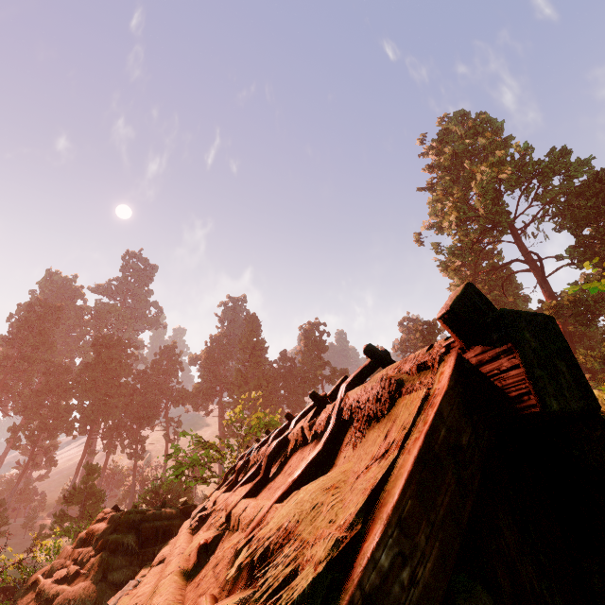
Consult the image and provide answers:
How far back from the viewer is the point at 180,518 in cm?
1331

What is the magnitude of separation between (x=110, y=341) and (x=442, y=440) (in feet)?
210

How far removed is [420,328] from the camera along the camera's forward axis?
150ft

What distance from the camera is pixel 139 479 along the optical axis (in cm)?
5591

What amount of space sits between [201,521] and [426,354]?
7815 millimetres

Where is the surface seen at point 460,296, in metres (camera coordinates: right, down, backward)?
(1.00, -0.04, -1.92)

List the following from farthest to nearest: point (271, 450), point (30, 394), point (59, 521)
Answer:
point (30, 394), point (59, 521), point (271, 450)

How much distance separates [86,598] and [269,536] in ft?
41.9

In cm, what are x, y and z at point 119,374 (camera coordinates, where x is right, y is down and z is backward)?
(-3192, 1262, -5278)

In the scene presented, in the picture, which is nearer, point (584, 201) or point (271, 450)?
point (271, 450)

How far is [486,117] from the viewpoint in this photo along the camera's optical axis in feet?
123

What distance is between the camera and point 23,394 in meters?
48.2

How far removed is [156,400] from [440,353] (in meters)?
63.0

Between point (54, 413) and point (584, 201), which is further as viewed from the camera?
point (54, 413)

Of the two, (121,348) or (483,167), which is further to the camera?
(121,348)

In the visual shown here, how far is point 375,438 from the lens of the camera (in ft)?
6.66

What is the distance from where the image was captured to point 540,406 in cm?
144

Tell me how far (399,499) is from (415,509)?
0.08m

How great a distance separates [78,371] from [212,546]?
59.4 meters

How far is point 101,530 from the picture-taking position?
12.2 m

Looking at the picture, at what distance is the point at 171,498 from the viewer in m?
30.9

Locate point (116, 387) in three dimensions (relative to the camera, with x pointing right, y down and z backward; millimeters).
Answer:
(-31452, 14325, -51219)

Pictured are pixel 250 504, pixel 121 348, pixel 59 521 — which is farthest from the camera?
pixel 121 348
